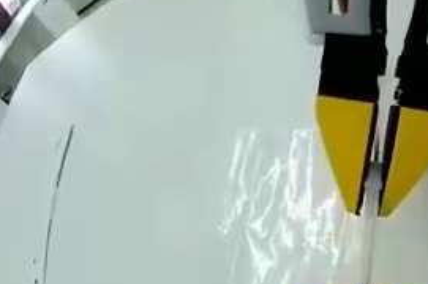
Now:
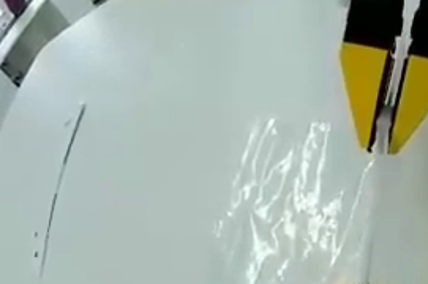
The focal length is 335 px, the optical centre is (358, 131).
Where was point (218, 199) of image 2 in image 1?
[213, 215]
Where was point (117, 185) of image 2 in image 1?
[111, 204]
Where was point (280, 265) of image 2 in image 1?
[282, 276]
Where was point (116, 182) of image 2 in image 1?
[110, 201]
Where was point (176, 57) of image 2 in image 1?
[161, 70]
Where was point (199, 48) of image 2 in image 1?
[185, 59]
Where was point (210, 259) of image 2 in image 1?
[209, 276]
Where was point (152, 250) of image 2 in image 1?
[151, 269]
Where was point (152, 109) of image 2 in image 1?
[141, 125]
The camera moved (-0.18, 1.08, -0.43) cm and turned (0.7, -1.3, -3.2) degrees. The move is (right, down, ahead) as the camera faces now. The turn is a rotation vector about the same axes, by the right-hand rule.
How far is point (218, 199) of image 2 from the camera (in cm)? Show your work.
Same point in image 1: (213, 215)
Lens distortion: too large to triangulate
Estimated depth ≈ 28.6 cm
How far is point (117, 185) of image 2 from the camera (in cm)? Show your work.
Same point in image 1: (111, 204)
Lens distortion: too large to triangulate
Estimated depth ≈ 32.3 cm
